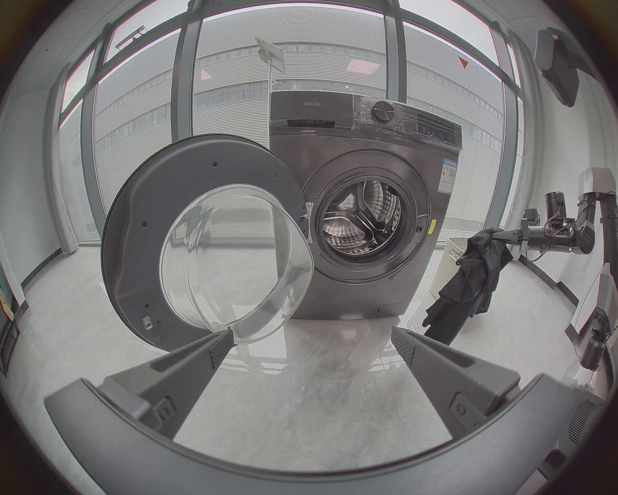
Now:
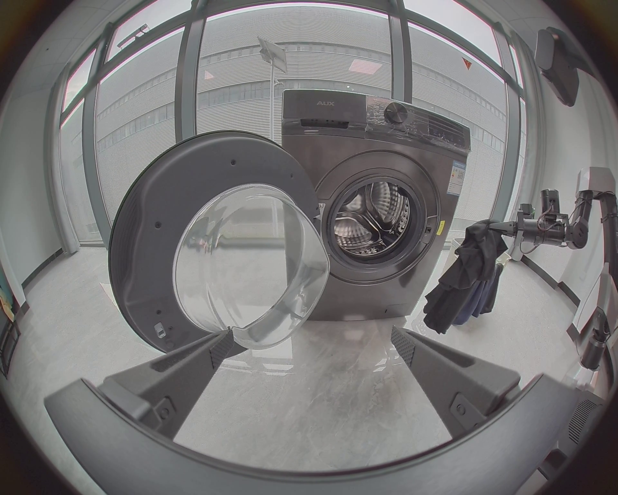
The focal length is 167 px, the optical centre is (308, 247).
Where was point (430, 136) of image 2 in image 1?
[419, 134]
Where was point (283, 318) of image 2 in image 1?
[271, 316]
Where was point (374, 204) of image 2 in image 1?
[366, 203]
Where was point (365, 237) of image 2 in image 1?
[359, 237]
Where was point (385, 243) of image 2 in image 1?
[378, 242]
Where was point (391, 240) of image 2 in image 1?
[383, 239]
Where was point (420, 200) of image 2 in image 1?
[410, 199]
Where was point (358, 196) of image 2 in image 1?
[351, 196]
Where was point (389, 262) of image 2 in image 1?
[381, 261]
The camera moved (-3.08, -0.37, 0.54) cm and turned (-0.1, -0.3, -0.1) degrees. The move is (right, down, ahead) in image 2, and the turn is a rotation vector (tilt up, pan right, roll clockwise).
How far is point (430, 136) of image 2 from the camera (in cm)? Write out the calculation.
In image 1: (419, 134)
Lens distortion: too large to triangulate
Depth by eye ≈ 35.1 cm
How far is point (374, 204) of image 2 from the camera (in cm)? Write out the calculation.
In image 1: (366, 203)
Lens distortion: small
Corrected for the turn = (366, 203) rotated by (0.1, 0.3, 0.1) degrees = (367, 203)
Disparity in x = 367 − 374 = -7 px, too small to triangulate
Depth by eye ≈ 76.2 cm
